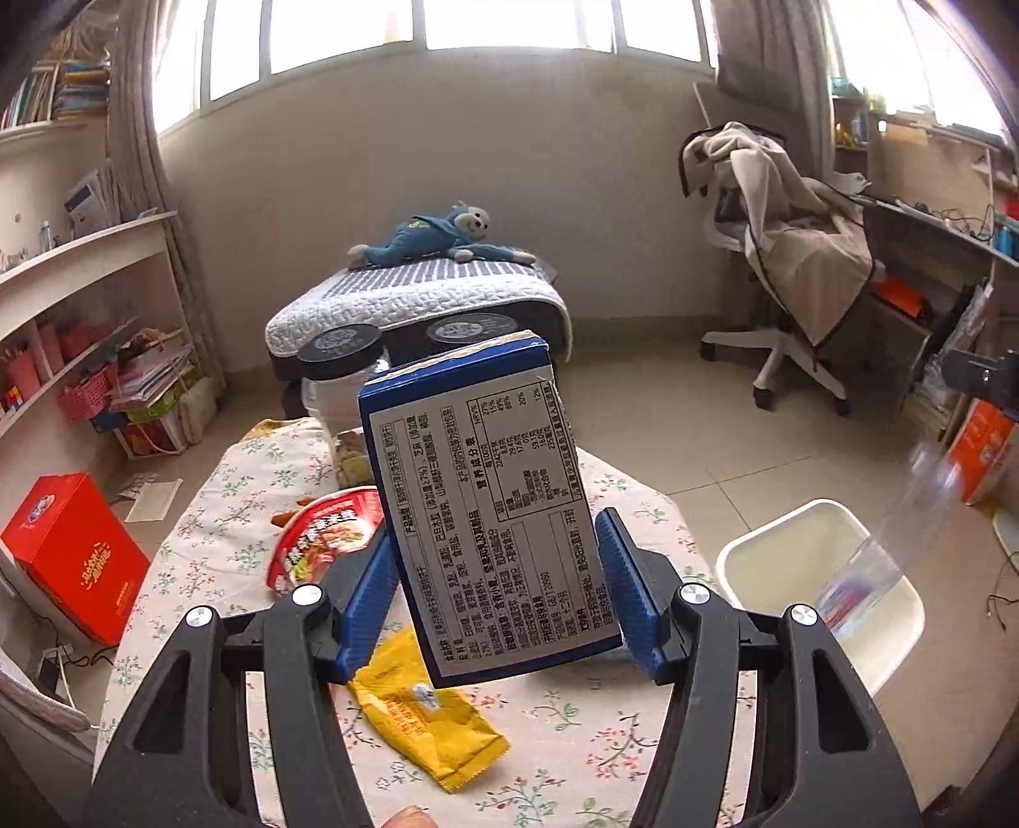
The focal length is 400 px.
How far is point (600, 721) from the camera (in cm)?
20.8
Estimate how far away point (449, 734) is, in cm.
19.9
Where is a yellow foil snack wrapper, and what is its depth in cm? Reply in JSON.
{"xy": [427, 713], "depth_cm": 21.2}
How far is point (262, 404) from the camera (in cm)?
114.7
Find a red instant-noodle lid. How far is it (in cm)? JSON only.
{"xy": [325, 535], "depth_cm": 28.8}
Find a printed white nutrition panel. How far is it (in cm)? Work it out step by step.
Position in the image: (490, 516)
Edge pixels: (400, 548), (586, 501)
Size in the image = √((586 - 400)² + (548 - 501)²) = 192 px
True size ≈ 5.1 cm
Distance from the camera = focal length · true size / size in the image = 400 · 5.1 / 192 = 10.6 cm
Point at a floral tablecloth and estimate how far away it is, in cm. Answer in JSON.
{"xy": [573, 746], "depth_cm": 19.5}
